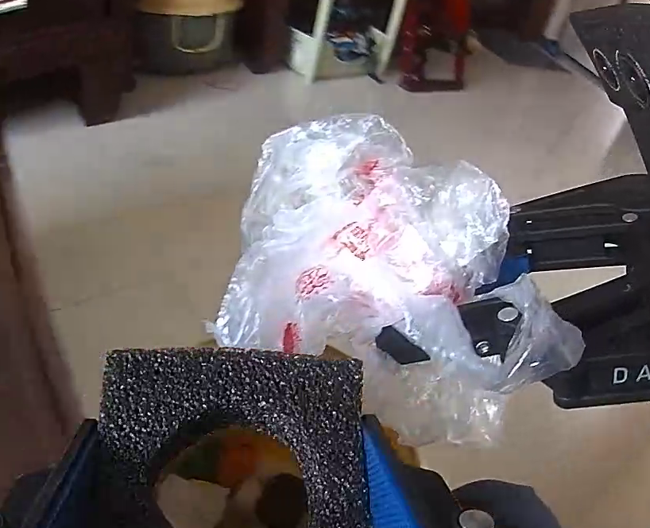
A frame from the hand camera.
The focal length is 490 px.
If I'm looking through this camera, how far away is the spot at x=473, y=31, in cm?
279.8
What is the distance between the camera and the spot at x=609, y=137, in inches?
89.2
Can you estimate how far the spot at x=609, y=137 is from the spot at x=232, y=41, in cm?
201.1
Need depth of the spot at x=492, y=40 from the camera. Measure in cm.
282.0
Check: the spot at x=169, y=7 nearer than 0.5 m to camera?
no
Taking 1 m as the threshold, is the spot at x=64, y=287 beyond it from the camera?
no
